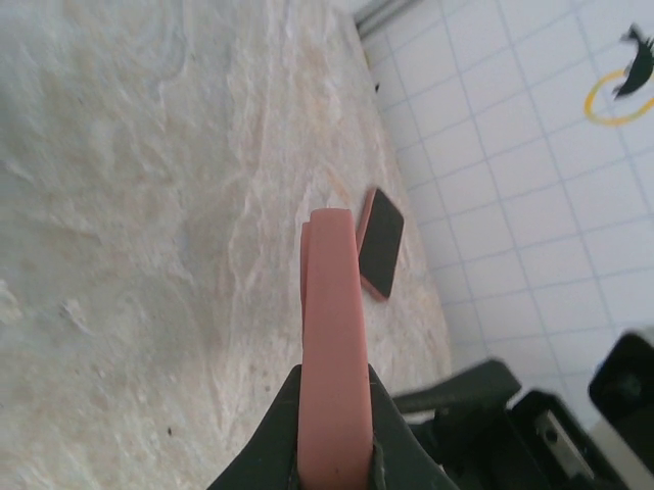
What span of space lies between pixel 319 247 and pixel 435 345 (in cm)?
52.7

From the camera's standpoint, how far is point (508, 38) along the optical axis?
58.0 cm

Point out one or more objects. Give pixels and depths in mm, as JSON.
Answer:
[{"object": "wall", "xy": [511, 153], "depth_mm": 597}]

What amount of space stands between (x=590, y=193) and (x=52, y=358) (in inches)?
24.52

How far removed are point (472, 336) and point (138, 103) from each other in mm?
589

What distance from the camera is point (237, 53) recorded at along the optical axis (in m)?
0.41

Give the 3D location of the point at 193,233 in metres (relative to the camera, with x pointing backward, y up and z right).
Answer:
(-0.315, 0.011, -0.104)

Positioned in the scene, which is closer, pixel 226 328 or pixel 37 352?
pixel 37 352

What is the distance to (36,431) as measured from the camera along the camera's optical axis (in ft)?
0.69

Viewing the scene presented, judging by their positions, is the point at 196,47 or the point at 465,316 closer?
the point at 196,47

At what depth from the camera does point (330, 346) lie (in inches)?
2.59

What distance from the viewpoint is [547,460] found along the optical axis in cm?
17.6

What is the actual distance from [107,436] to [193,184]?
190mm

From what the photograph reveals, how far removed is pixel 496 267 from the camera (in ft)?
2.07

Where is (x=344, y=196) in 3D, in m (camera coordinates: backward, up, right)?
(-0.491, 0.062, 0.023)

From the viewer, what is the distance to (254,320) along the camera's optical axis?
0.34 metres

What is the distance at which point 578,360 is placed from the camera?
576mm

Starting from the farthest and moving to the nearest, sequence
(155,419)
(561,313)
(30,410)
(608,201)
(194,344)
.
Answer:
(561,313)
(608,201)
(194,344)
(155,419)
(30,410)
